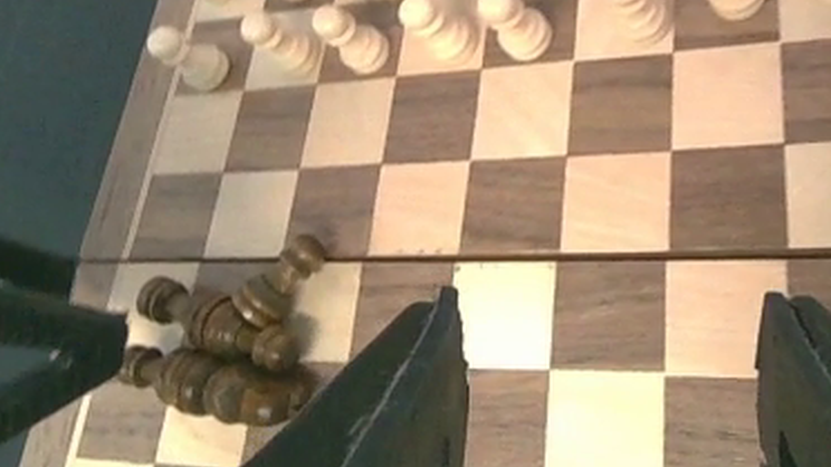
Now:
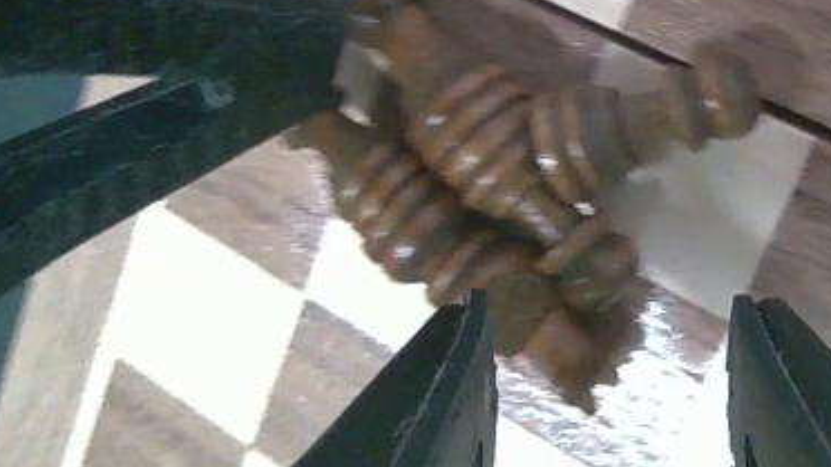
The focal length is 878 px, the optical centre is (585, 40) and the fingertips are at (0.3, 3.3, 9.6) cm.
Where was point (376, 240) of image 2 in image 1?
[174, 394]
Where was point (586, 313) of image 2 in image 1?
[277, 374]
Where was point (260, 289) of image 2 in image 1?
out of view
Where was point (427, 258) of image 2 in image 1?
[201, 391]
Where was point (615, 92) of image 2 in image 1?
[264, 273]
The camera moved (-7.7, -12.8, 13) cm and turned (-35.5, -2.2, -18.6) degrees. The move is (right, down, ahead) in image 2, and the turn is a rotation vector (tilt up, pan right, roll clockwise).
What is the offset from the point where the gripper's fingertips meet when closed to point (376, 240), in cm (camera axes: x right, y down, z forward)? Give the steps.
In image 1: (174, 394)
Lens distortion: small
Corrected for the turn = (174, 394) rotated by (35.5, 2.2, 18.6) degrees = (216, -305)
Parallax in y = -305 − 240 = -545 px
Pixels from centre = -305 − 40 = -345 px
Depth = (focal length × move down − pixels from centre × move ahead) / parallax = (878 × (-12.8) − (-345) × 13) / (-545) = (-11238.4 − (-4485)) / (-545) = -6753.4 / (-545) = 12.4 cm
Right of the camera = (x − centre x) × depth / focal length = (376 − 585) × 12.4 / 878 = -3.0 cm
Down from the camera = (y − centre y) × depth / focal length = (240 − 40) × 12.4 / 878 = 2.8 cm
Offset = (right, down, depth) − fingertips = (-3.0, 2.8, 12.4) − (0.3, 3.3, 9.6) = (-3.3, -0.5, 2.8) cm
Between the fingers? no
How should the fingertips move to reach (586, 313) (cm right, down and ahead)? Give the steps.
In image 1: (277, 374)
Lens distortion: small
Corrected for the turn = (277, 374) rotated by (35.5, 2.2, 18.6) degrees = (316, -291)
Parallax in y = -291 − 313 = -604 px
Pixels from centre = -291 − 40 = -331 px
Depth = (focal length × move down − pixels from centre × move ahead) / parallax = (878 × (-12.8) − (-331) × 13) / (-604) = (-11238.4 − (-4303)) / (-604) = -6935.4 / (-604) = 11.5 cm
Right of the camera = (x − centre x) × depth / focal length = (586 − 585) × 11.5 / 878 = 0.0 cm
Down from the camera = (y − centre y) × depth / focal length = (313 − 40) × 11.5 / 878 = 3.6 cm
Offset = (right, down, depth) − fingertips = (0.0, 3.6, 11.5) − (0.3, 3.3, 9.6) = (-0.3, 0.3, 1.9) cm
Between the fingers? no
